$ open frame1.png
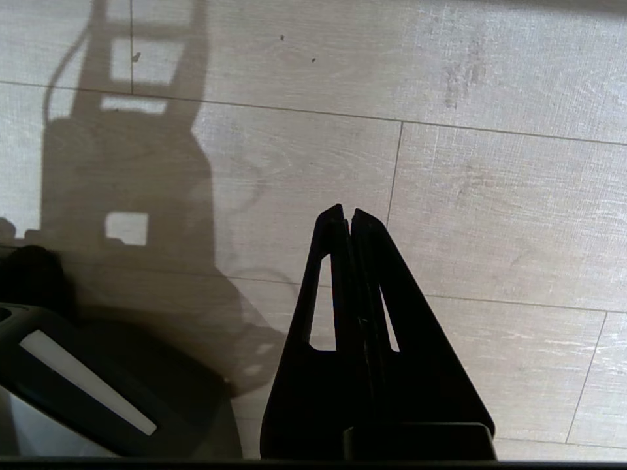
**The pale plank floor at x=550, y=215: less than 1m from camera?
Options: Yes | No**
Yes

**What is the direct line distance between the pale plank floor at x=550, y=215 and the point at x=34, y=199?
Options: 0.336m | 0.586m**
0.586m

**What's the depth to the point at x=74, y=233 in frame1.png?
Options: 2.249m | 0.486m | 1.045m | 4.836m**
0.486m

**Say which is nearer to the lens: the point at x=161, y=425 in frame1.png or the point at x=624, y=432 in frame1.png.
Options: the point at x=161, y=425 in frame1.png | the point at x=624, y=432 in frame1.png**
the point at x=161, y=425 in frame1.png

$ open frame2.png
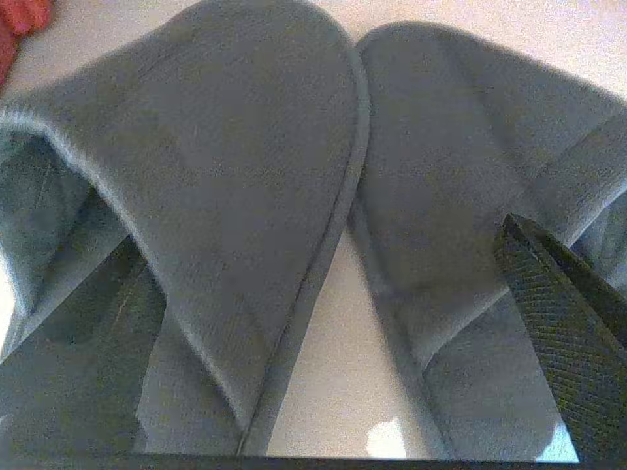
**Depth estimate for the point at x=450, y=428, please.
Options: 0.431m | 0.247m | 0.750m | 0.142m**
0.142m

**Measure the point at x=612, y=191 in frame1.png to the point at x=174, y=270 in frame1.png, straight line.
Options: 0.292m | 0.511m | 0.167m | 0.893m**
0.511m

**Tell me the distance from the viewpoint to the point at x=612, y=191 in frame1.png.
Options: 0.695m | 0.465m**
0.465m

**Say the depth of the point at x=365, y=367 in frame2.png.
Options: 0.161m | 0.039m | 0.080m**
0.161m

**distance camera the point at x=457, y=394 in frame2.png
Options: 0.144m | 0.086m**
0.144m

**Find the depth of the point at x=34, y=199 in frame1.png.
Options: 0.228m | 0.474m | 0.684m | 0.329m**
0.474m

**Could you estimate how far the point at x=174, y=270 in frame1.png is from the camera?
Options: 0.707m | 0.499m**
0.499m

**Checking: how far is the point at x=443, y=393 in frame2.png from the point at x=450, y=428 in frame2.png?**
0.011m.

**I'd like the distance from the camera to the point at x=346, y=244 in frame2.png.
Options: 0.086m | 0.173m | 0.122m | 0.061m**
0.173m

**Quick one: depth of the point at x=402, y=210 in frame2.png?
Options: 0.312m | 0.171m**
0.171m

